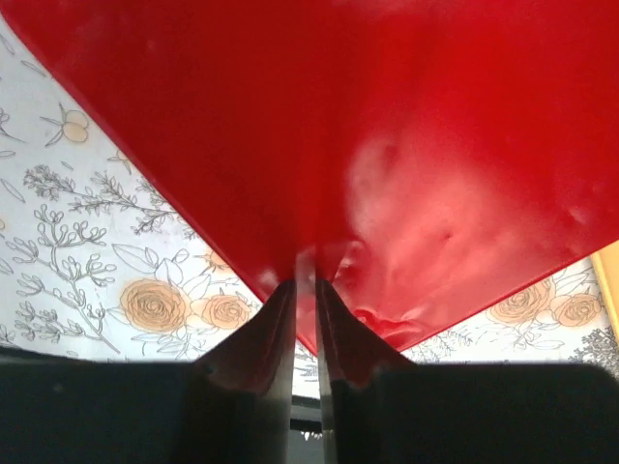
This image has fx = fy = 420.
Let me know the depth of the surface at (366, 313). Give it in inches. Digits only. 6.0
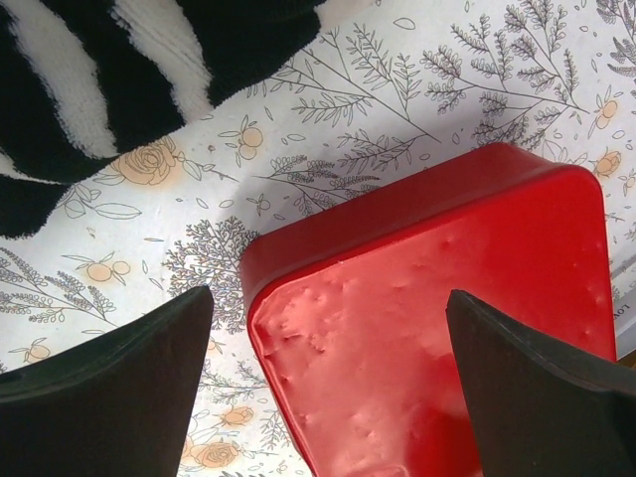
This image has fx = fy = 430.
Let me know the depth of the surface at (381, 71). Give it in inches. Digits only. 8.4
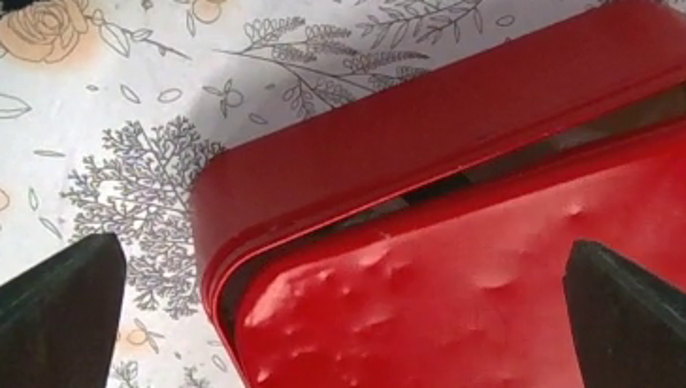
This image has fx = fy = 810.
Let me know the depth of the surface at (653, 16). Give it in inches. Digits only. 10.2
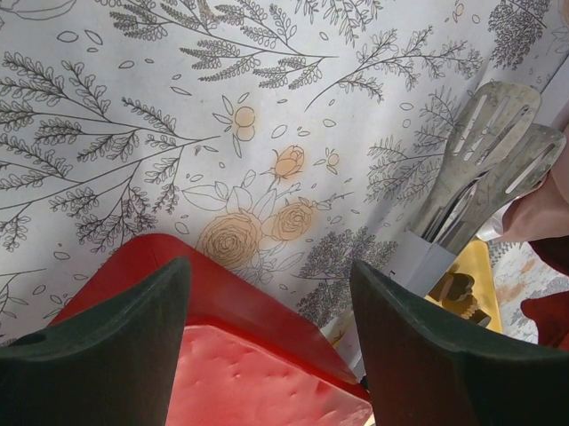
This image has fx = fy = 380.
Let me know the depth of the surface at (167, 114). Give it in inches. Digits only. 6.5
